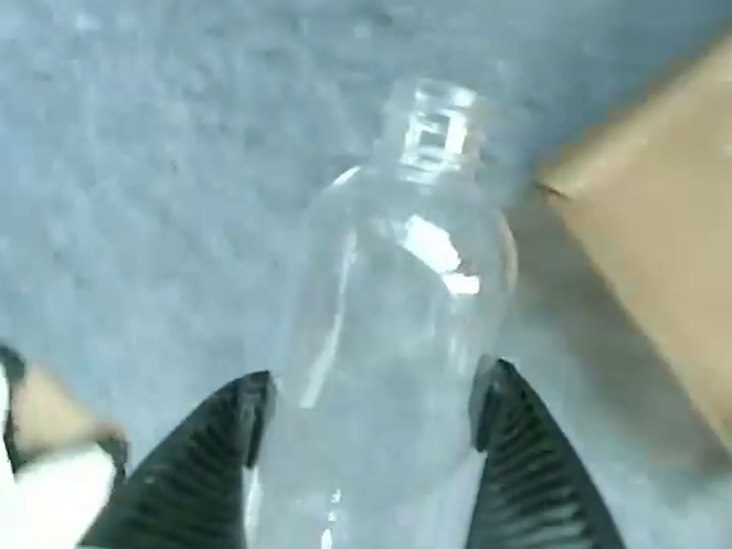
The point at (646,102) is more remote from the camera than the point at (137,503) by 3 inches.
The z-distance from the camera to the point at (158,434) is 10 inches.
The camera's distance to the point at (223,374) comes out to 9 inches.
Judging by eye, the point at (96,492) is 9 inches from the camera.
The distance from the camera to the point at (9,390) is 9 inches.
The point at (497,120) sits 8 inches from the camera.
